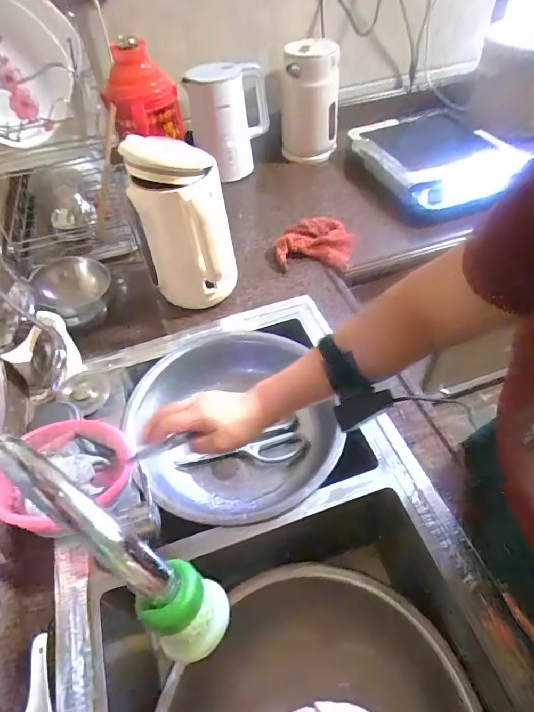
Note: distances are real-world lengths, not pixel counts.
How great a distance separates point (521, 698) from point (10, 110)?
105.2 cm

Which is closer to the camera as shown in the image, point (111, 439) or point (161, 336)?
point (111, 439)

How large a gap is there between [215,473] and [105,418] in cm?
19.3

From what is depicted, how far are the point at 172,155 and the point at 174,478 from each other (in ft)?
1.583

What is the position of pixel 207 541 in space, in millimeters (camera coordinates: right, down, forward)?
(-75, 232, 535)

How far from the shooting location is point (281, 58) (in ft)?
3.588

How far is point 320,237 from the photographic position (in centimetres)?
91.1

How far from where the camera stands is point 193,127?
45.87 inches

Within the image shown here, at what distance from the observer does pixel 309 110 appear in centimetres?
112.1

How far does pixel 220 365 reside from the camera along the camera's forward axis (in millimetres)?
757

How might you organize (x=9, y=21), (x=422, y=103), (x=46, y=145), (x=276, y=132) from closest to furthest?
1. (x=9, y=21)
2. (x=46, y=145)
3. (x=276, y=132)
4. (x=422, y=103)

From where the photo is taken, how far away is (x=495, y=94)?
1089mm

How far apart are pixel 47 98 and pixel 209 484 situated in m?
0.675

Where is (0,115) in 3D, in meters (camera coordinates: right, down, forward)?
(-0.440, -0.398, 0.705)

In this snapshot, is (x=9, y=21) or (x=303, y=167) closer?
(x=9, y=21)

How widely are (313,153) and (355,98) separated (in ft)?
0.644

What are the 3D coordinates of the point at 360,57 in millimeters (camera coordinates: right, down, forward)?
(247, -787, 1126)

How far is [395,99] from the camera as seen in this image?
1.254 metres

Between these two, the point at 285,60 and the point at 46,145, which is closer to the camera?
the point at 46,145

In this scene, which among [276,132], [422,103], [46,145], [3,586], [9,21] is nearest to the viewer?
[3,586]

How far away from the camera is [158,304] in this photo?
79.5 cm

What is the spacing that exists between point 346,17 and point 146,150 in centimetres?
87.1

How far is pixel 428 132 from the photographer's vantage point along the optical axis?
1.155 metres
